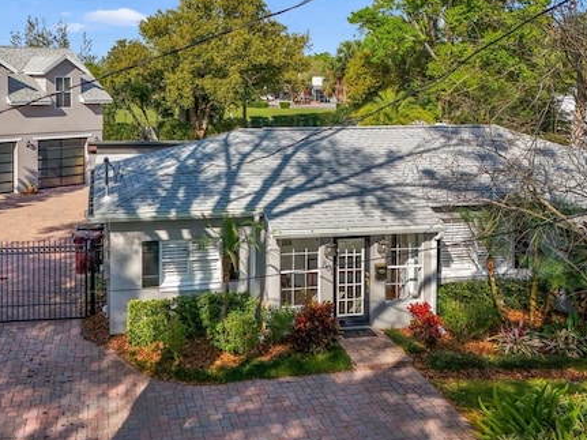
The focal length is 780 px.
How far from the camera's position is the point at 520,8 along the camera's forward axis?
16501 millimetres

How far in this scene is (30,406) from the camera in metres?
13.0

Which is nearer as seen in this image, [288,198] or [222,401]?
[222,401]

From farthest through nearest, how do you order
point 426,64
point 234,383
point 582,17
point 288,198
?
point 426,64 > point 288,198 > point 234,383 > point 582,17

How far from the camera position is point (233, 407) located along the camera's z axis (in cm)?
1316

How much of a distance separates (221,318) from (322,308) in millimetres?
2096

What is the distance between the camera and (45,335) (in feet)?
54.2

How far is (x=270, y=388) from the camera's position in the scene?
14.0 m

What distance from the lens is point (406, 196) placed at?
1807cm

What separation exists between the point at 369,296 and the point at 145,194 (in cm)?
551

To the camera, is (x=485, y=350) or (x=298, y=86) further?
(x=298, y=86)

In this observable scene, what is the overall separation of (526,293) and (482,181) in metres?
2.83

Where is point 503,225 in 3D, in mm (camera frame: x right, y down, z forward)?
(4538, 118, 16785)

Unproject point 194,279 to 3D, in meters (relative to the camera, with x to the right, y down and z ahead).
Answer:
(-2.19, 1.32, 17.12)

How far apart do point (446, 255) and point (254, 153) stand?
18.2 ft

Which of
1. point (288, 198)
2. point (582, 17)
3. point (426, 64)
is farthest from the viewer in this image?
point (426, 64)

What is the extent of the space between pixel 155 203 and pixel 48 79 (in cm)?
2282

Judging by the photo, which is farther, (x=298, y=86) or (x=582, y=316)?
(x=298, y=86)

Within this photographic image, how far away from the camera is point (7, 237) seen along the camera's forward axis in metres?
26.6

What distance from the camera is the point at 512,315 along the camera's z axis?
1813 cm

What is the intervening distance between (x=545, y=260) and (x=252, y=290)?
250 inches

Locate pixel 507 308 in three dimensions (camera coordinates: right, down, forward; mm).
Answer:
(5031, 2083, 18242)

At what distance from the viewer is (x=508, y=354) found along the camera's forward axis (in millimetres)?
15979
